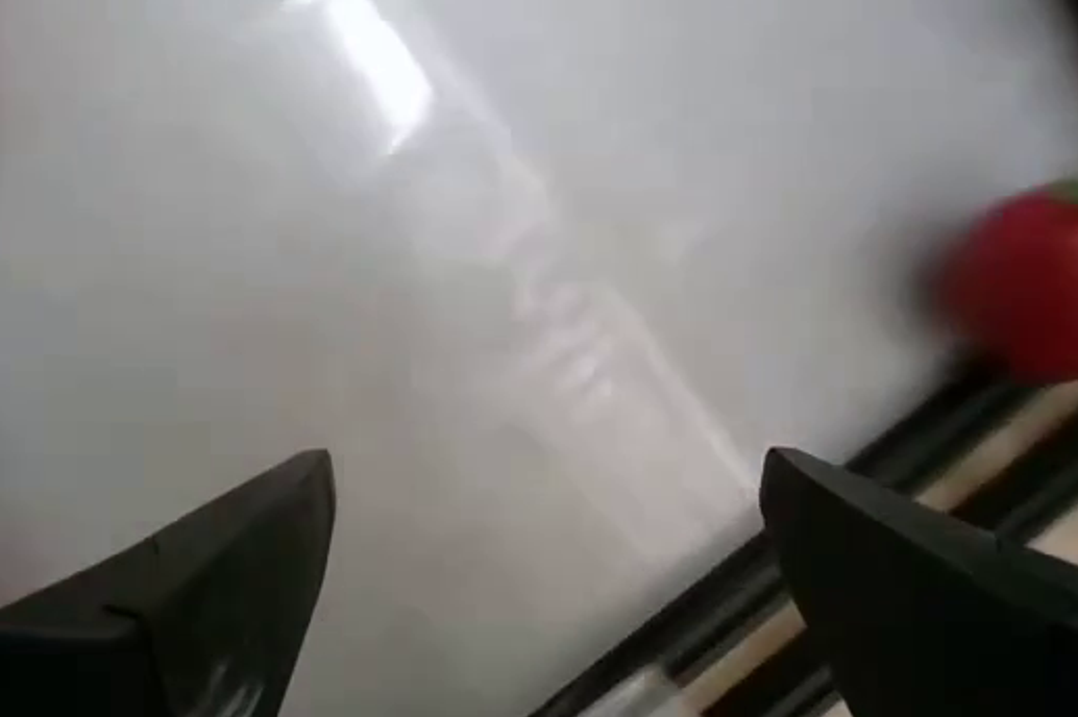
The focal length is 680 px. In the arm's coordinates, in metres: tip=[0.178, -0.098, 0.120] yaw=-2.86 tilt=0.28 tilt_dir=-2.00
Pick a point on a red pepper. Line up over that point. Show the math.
Red pepper: pixel (1045, 269)
Spot straight below the gripper: (449, 370)
Error right in the image ≈ 0.184 m
Error up in the image ≈ 0.034 m
Image right, in the arm's axes = (cos(yaw), sin(yaw)) = (cos(-2.86), sin(-2.86)) = (-0.961, -0.278)
Image up, in the arm's axes = (-sin(yaw), cos(yaw)) = (0.278, -0.961)
Move = error right · image right + error up · image up = 0.184 · (-0.961, -0.278) + 0.034 · (0.278, -0.961) = (-0.167, -0.084) m
New position = tip + move = (0.178, -0.098) + (-0.167, -0.084) = (0.011, -0.182) m
Length of the move = √((-0.167)² + (-0.084)²) = 0.187 m
Already lined up (within 0.02 m)? 0.187 ≥ 0.02, so no
